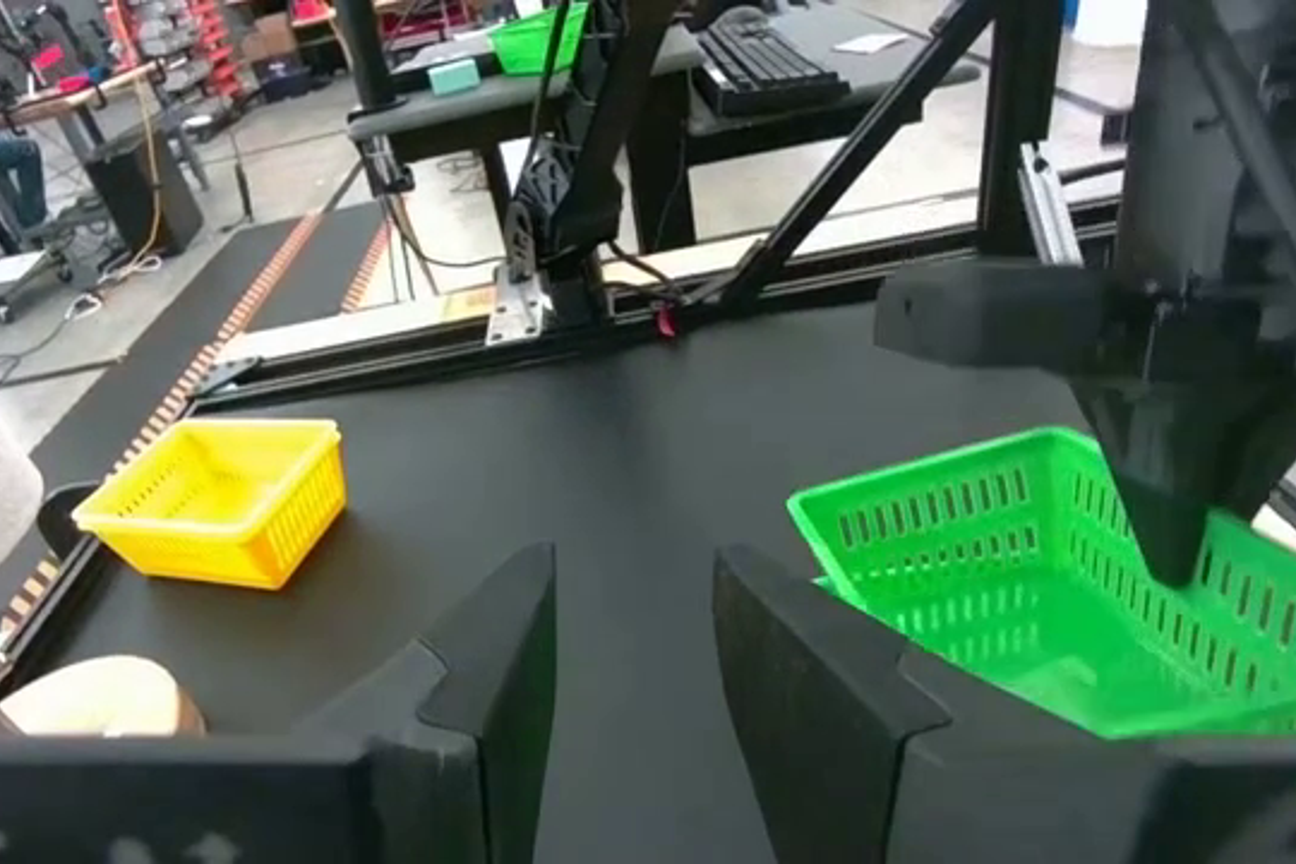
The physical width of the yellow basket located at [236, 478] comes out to 17cm.
